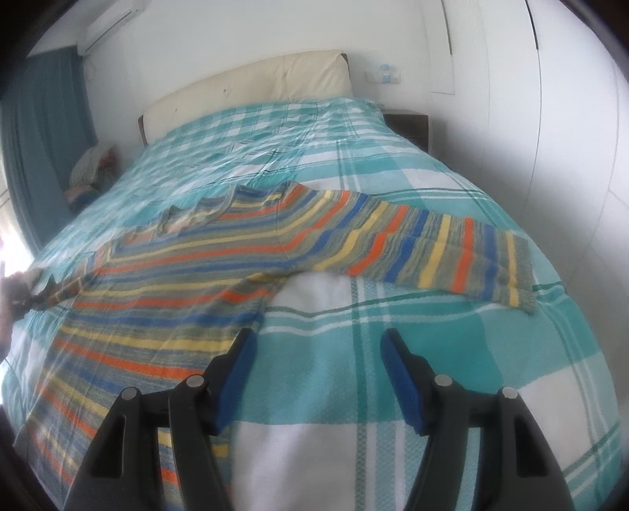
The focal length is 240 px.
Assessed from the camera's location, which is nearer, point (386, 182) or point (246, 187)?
point (386, 182)

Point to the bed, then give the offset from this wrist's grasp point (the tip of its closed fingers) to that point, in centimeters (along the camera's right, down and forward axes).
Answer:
(321, 367), offset (0.1, 2.7, 1.9)

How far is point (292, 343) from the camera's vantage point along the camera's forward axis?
166mm

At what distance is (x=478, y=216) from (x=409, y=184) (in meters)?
0.11

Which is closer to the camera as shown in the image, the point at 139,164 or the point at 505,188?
the point at 505,188

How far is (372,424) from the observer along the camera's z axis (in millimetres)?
113

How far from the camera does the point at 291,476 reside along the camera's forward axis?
9.5 centimetres

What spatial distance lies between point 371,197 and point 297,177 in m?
0.17

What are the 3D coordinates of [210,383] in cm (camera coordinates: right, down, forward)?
(-3.8, 4.0, 7.2)

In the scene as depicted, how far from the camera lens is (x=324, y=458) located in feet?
0.33

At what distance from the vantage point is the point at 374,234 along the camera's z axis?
22.7 cm

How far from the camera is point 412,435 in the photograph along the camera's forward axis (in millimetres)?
103

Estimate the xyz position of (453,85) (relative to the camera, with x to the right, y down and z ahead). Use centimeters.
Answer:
(82.4, -111.7, 97.0)

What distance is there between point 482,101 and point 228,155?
1243 mm

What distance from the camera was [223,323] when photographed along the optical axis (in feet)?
0.59

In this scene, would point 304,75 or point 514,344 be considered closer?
point 514,344

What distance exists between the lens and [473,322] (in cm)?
14.6

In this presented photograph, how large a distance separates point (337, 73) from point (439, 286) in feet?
5.14
